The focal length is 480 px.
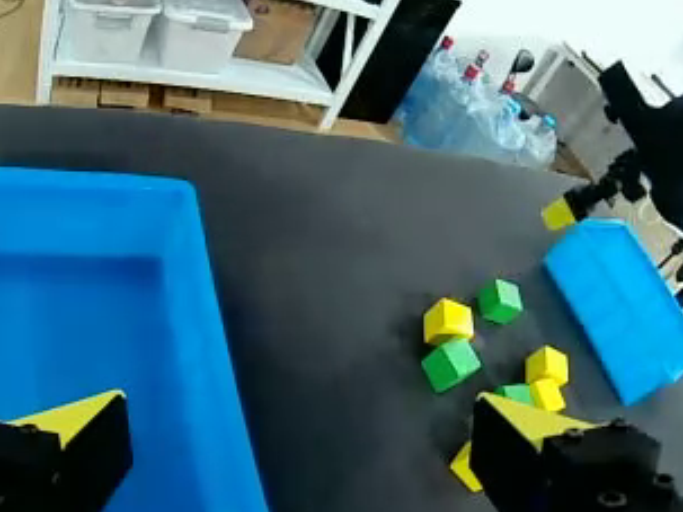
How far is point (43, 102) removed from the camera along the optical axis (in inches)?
51.09

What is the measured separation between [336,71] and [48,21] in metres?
1.15

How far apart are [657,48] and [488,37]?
1.73 meters

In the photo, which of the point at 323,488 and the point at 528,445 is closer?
the point at 528,445

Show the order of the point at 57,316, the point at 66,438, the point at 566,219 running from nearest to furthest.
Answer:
the point at 66,438
the point at 57,316
the point at 566,219

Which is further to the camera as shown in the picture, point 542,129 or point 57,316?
point 542,129

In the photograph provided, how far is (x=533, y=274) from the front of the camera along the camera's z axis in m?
0.55

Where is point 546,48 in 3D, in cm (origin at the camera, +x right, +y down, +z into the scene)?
(132.0, -127.3, 258.9)

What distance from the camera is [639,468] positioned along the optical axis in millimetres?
69

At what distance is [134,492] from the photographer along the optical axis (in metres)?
0.22

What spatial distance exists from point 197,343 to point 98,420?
15.7 cm

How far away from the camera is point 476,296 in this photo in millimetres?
464

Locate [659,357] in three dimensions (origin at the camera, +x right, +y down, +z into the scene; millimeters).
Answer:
(351, 116, 430)

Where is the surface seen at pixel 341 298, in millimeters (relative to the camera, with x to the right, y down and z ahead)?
(0, 35, 383)

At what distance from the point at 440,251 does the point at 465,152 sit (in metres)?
1.51

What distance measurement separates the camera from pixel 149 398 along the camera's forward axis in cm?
25.8

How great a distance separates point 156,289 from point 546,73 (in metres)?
3.11

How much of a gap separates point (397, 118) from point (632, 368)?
183.3 cm

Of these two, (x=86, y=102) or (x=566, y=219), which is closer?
(x=566, y=219)

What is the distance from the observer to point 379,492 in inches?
11.41

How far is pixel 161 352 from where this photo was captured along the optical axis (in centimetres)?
27.9

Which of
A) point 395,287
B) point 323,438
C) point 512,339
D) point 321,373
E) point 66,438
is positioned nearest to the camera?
point 66,438

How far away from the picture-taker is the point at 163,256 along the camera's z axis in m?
0.31
